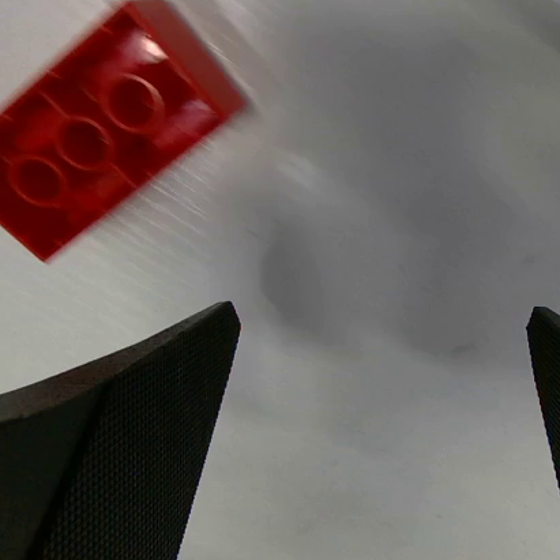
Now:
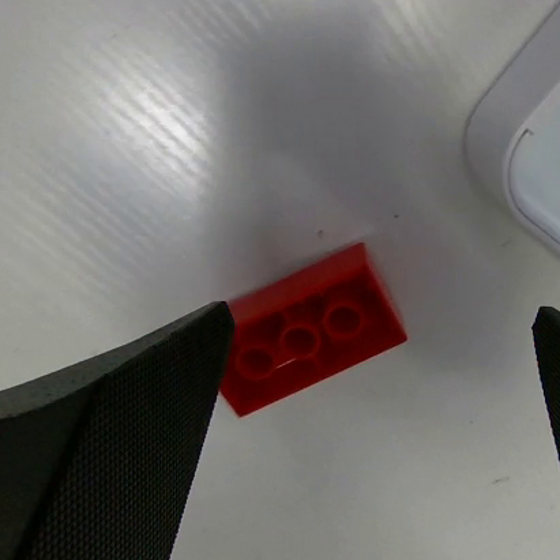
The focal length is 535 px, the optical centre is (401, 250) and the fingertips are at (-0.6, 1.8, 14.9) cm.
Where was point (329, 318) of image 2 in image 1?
[109, 99]
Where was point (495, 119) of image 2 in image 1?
out of view
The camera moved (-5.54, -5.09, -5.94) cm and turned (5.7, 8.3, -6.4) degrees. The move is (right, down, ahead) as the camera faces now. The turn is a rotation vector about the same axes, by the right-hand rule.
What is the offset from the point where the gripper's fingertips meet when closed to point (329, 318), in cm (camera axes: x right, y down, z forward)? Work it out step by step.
Same point in image 1: (109, 99)
Lens distortion: small
Without the rotation = (109, 99) rotated by (-5.7, -8.3, 6.4) degrees = (27, 106)
Shift in x = 27 − 329 = -302 px
Pixels from centre = 27 − 401 = -374 px
Depth = (focal length × move right − pixels from centre × move ahead) ÷ shift = (535 × (-5.54) − (-374) × (-5.94)) ÷ (-302) = (-2963.9 − 2221.56) ÷ (-302) = -5185.46 ÷ (-302) = 17.2 cm
Right of the camera = (x − centre x) × depth ÷ focal length = (329 − 401) × 17.2 ÷ 535 = -2.3 cm
Down from the camera = (y − centre y) × depth ÷ focal length = (318 − 250) × 17.2 ÷ 535 = 2.2 cm
From the fingertips = (right, down, depth) − fingertips = (-2.3, 2.2, 17.2) − (-0.6, 1.8, 14.9) = (-1.7, 0.4, 2.3) cm
Would the fingertips close on that exact spot? no
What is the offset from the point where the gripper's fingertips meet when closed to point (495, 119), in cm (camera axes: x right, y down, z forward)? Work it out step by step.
Same point in image 1: out of view, so can't triangulate
Depth ≈ 15.1 cm
Right of the camera = (x − centre x) × depth ÷ focal length = (495 − 401) × 15.1 ÷ 535 = 2.7 cm
Down from the camera = (y − centre y) × depth ÷ focal length = (119 − 250) × 15.1 ÷ 535 = -3.7 cm
From the fingertips = (right, down, depth) − fingertips = (2.7, -3.7, 15.1) − (-0.6, 1.8, 14.9) = (3.3, -5.5, 0.2) cm
Would the fingertips close on that exact spot? no
